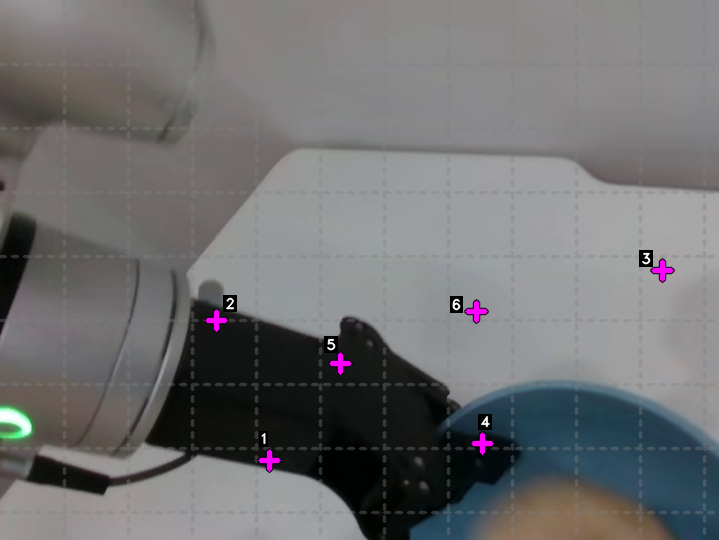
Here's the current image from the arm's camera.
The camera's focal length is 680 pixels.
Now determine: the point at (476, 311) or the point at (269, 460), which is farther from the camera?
the point at (476, 311)
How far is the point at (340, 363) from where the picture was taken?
approx. 0.269 metres
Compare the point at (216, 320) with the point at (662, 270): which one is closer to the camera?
the point at (216, 320)
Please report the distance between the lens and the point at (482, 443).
approx. 0.300 metres
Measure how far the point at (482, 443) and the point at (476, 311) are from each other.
approx. 0.204 metres
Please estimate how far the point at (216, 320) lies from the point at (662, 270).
approx. 0.313 metres
